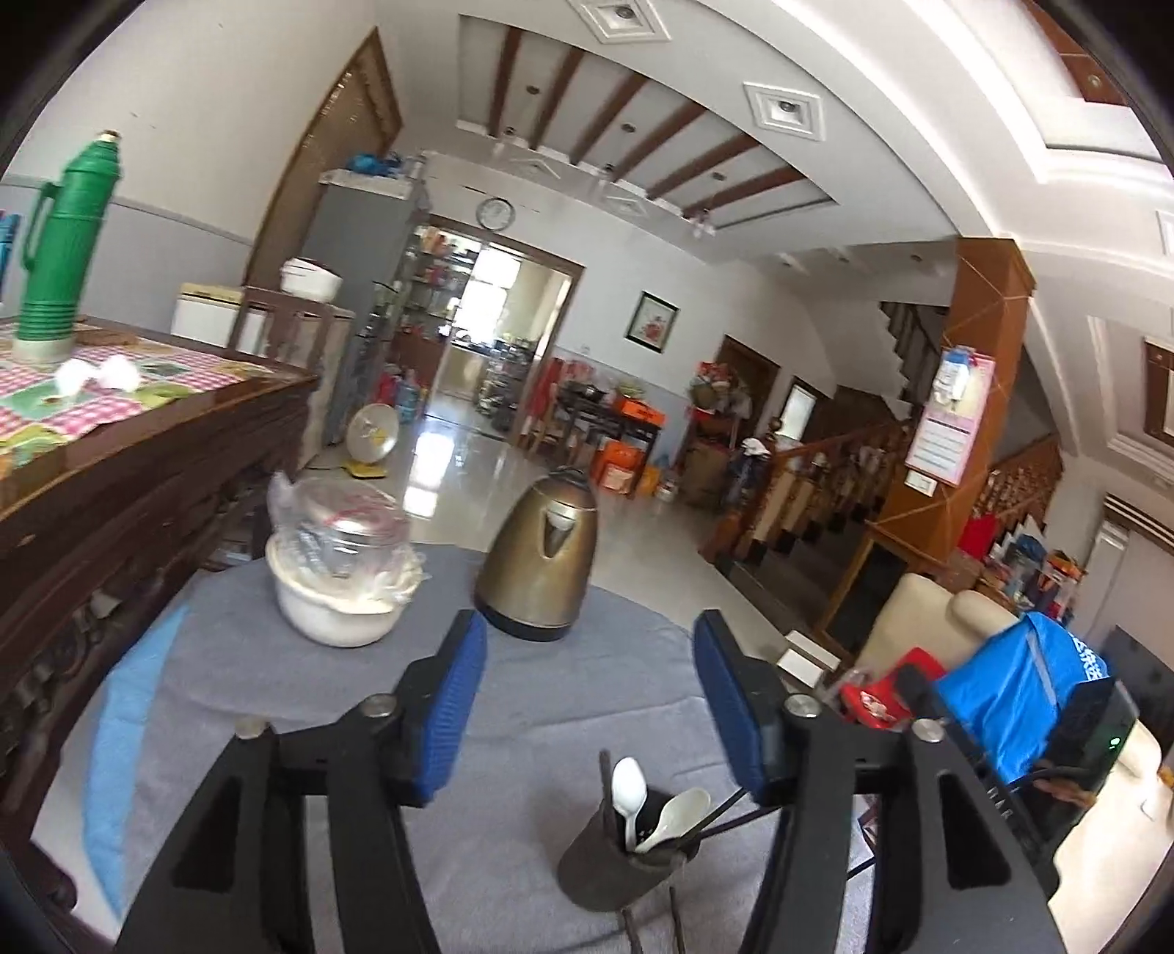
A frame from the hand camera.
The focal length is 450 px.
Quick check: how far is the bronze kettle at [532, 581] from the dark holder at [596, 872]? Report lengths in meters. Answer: Somewhere around 0.387 m.
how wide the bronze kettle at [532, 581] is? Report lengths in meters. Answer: Looks like 0.135 m.
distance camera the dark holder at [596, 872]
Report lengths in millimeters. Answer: About 244 mm from the camera.
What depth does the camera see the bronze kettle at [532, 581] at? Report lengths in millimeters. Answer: I'd say 586 mm.
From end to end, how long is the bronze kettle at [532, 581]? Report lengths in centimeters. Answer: 24.3 cm or so.
